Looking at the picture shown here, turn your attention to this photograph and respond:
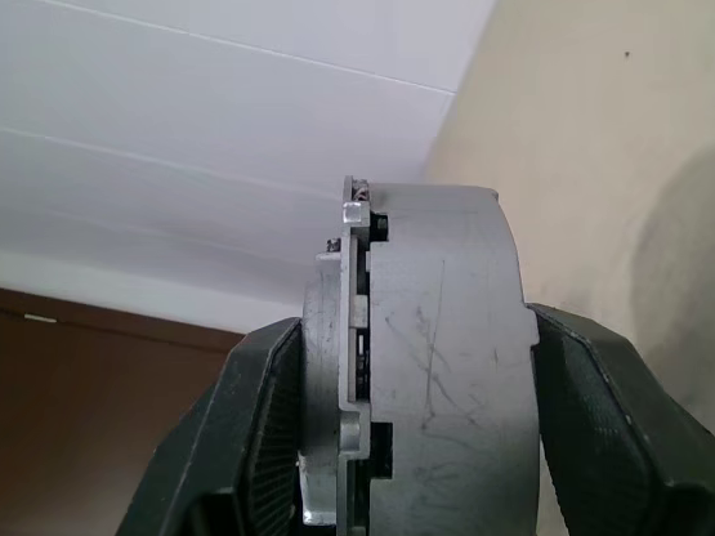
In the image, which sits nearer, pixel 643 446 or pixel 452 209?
pixel 643 446

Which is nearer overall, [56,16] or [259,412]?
[259,412]

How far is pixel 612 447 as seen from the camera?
2.53 inches

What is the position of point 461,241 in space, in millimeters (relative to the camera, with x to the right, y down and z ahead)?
(19, -5, 94)

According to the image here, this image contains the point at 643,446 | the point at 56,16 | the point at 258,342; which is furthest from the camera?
the point at 56,16

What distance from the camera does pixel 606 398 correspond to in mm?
67

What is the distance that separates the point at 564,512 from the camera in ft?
0.259

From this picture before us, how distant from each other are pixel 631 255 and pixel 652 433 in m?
0.148

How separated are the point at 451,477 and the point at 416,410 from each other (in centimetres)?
1.1

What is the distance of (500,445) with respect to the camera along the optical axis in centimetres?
7.7

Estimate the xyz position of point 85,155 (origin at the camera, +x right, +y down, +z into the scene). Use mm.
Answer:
(-464, -192, 878)

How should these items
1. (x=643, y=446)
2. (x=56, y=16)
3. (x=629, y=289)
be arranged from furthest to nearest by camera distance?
1. (x=56, y=16)
2. (x=629, y=289)
3. (x=643, y=446)

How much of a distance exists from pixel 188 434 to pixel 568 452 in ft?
0.183

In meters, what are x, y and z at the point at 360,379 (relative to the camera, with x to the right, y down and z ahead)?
(0.000, 0.018, 0.083)

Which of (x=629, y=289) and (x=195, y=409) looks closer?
(x=195, y=409)

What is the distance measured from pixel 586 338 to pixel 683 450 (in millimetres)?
20

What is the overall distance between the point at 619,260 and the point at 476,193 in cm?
11.8

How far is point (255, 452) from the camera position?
64mm

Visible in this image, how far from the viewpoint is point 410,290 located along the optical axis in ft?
0.288

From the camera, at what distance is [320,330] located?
0.090 meters

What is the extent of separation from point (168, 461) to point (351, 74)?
69.9 cm

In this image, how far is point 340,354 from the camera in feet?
0.269

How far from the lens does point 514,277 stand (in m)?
0.091
